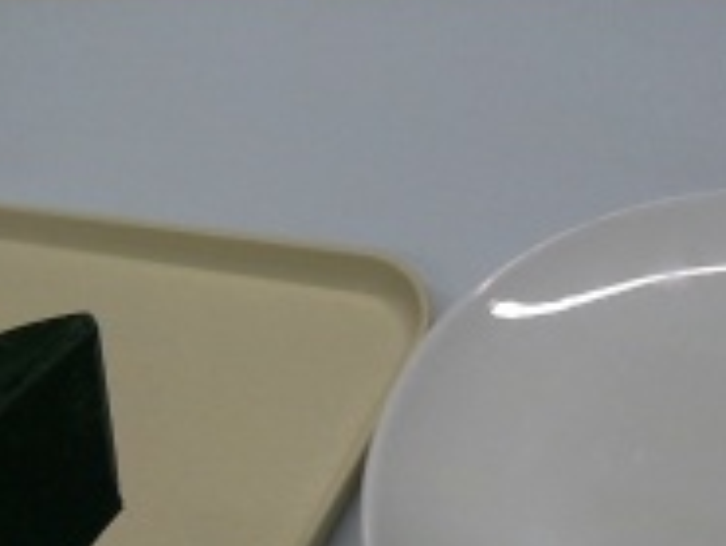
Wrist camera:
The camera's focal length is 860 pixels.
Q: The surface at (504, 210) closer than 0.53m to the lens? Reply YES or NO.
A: YES
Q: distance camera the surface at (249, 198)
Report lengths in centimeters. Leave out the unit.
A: 35.5
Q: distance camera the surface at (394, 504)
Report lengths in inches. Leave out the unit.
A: 7.9
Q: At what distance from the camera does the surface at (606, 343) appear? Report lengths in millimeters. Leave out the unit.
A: 236
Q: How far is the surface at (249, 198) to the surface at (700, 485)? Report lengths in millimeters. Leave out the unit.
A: 218
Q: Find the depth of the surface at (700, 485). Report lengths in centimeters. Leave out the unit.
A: 19.8
